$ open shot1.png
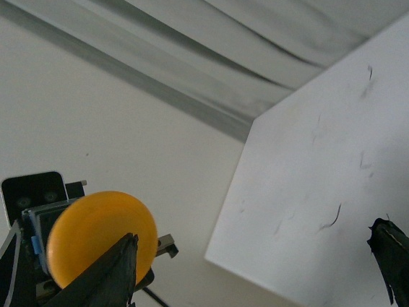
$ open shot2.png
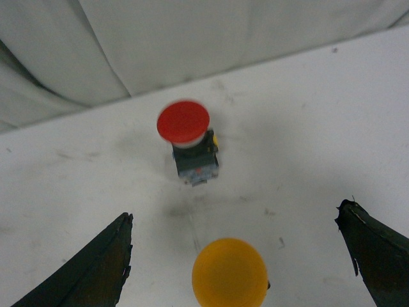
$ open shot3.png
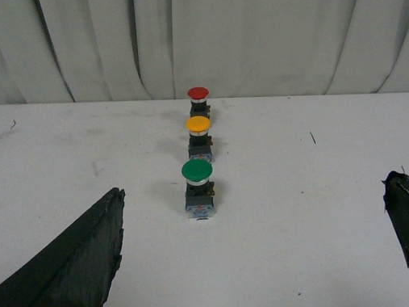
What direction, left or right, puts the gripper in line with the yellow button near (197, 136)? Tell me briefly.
Should be left.

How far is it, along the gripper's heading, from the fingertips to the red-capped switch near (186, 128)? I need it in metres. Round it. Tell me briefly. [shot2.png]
About 0.09 metres, forward only.

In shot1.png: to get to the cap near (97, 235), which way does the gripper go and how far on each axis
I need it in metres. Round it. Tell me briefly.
That's 0.05 metres left, 0.00 metres down and 0.00 metres forward.

